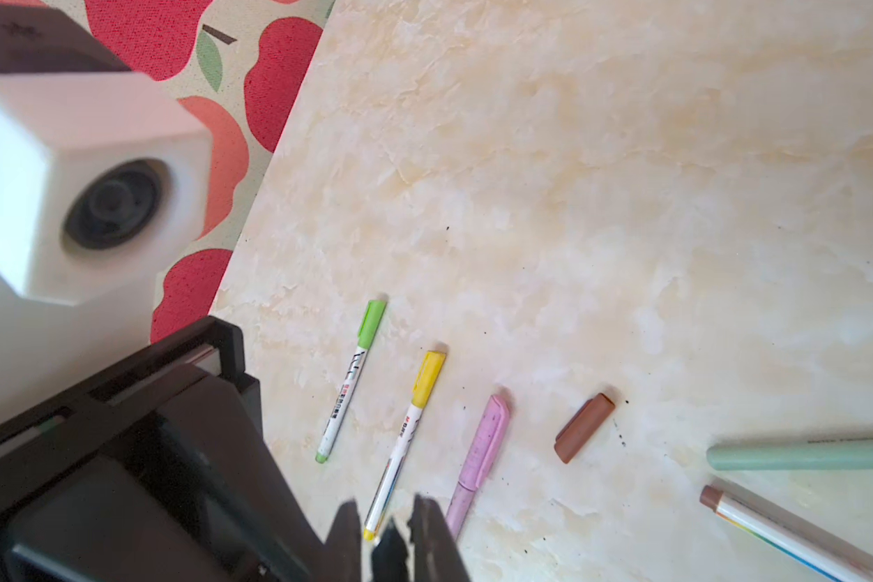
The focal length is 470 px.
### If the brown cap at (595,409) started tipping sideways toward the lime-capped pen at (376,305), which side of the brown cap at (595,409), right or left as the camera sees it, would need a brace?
Left

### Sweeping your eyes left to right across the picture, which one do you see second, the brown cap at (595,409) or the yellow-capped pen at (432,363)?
The brown cap

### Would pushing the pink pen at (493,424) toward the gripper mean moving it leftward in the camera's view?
Yes

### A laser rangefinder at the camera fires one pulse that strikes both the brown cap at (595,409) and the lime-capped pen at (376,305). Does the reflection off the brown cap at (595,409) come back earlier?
Yes

